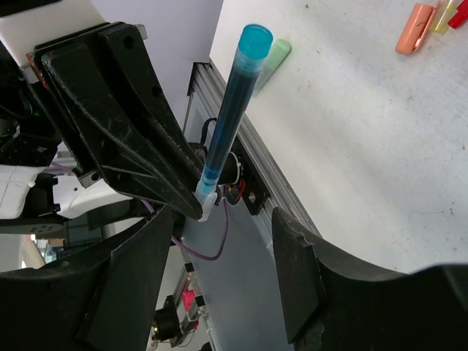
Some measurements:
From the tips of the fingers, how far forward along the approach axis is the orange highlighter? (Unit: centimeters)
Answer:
Looks like 18.1 cm.
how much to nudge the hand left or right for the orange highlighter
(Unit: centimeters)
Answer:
Best guess: 16.6 cm right.
